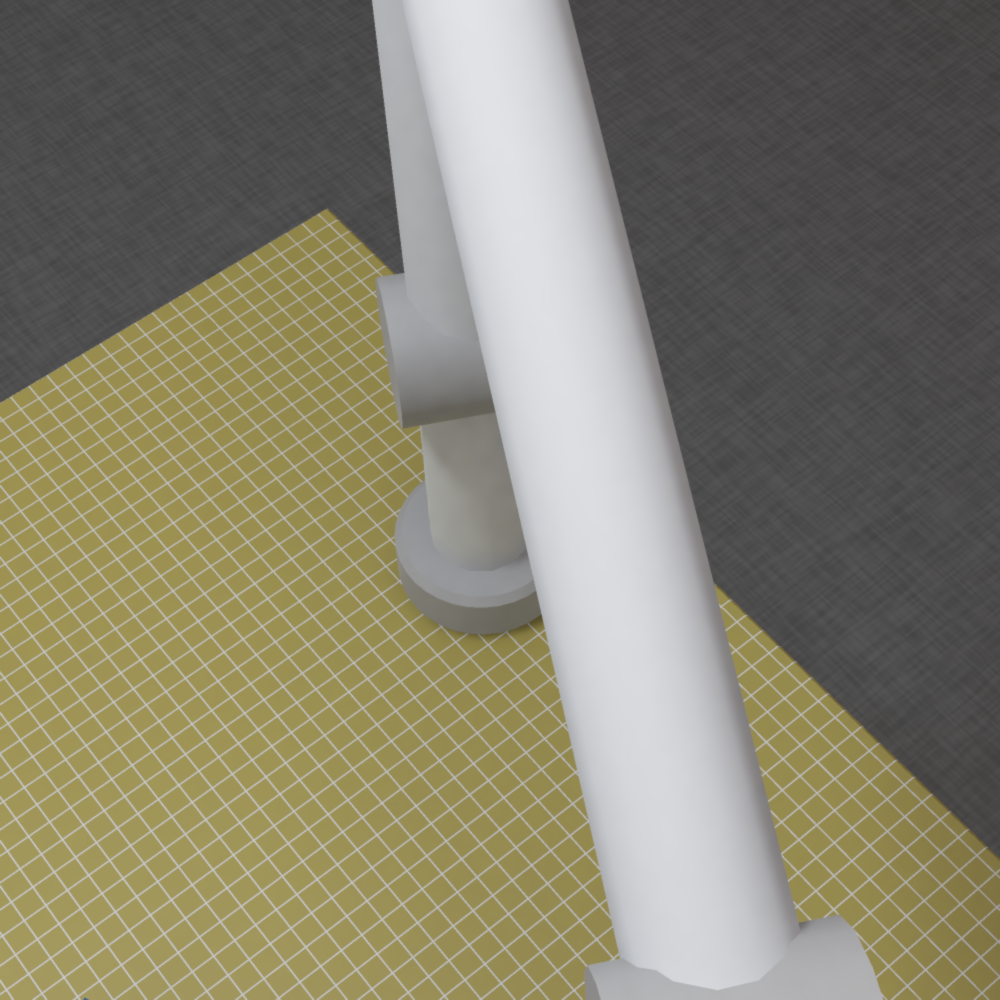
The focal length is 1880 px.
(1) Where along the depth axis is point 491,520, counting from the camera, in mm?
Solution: In this image, the depth of point 491,520 is roughly 915 millimetres.
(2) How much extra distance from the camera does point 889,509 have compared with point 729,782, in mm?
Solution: Measured from the camera, point 889,509 sits behind point 729,782 by 1412 millimetres.
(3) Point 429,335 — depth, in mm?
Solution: Measured from the camera, point 429,335 is 804 millimetres away.
